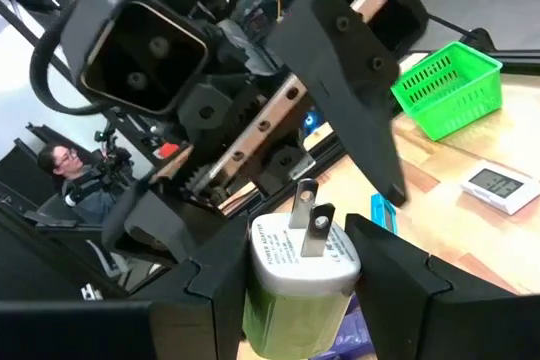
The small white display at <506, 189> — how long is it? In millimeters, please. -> 58 mm
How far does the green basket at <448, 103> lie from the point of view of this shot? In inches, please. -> 15.7 in
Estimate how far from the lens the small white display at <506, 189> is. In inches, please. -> 11.5 in
